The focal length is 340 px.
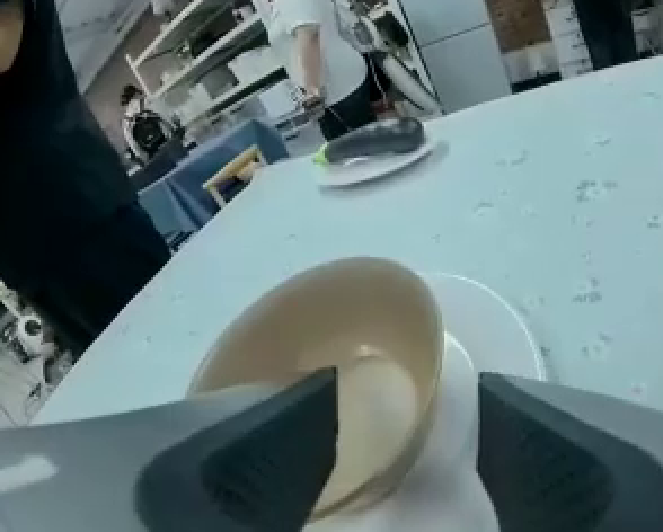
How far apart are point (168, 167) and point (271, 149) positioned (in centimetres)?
51.1

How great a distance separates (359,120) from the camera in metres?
1.547

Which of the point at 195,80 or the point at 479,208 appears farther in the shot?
the point at 195,80

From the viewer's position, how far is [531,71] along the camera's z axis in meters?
2.024

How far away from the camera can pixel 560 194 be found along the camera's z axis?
0.186 metres

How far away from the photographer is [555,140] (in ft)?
0.751

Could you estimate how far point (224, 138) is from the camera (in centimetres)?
153.3

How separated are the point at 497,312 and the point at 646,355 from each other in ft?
0.217

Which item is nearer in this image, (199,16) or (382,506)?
(382,506)

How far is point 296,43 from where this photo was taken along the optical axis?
4.195 feet

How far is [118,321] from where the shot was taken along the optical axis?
1.420ft

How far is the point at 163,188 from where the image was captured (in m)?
1.336

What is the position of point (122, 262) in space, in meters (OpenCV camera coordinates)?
(-0.366, 0.003, 0.578)

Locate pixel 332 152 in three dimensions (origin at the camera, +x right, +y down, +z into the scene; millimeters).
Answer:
(-1, -141, 411)

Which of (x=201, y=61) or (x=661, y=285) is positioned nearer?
(x=661, y=285)

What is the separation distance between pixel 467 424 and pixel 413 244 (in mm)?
140

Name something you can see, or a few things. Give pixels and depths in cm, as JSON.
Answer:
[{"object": "white saucer", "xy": [504, 321], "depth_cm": 13.9}]

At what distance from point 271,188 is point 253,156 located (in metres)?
1.136
